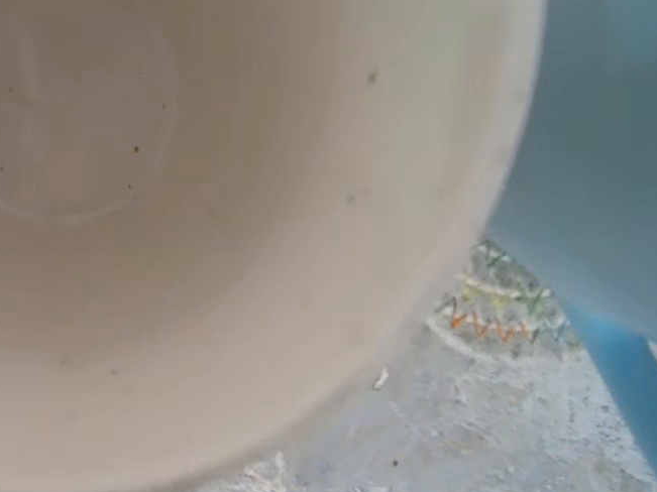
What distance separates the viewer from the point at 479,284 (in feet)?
0.63

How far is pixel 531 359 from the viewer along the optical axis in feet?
0.68

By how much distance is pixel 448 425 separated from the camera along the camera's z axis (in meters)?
0.20

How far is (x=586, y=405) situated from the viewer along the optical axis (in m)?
0.22

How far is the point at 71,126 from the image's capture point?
0.14 m

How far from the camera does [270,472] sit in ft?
0.61

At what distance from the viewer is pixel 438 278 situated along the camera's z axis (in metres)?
0.07

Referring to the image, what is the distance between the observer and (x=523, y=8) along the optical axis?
0.201 feet

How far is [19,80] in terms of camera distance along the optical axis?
0.443ft
